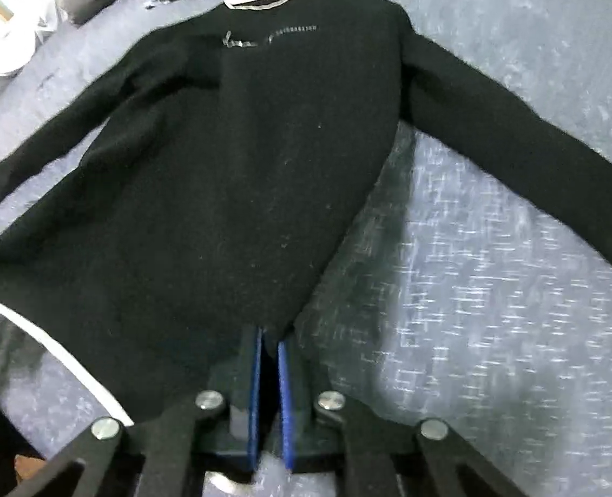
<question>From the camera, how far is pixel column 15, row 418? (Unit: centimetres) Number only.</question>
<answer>22.0</answer>
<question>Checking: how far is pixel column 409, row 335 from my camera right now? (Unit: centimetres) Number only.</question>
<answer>19.9</answer>
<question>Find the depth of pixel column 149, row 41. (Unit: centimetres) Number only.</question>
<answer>36.7</answer>
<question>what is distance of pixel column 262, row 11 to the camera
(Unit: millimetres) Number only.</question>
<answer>408</answer>
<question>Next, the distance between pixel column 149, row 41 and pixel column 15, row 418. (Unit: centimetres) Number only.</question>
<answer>51.6</answer>
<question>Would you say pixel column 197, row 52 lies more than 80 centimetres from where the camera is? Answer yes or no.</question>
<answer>No</answer>
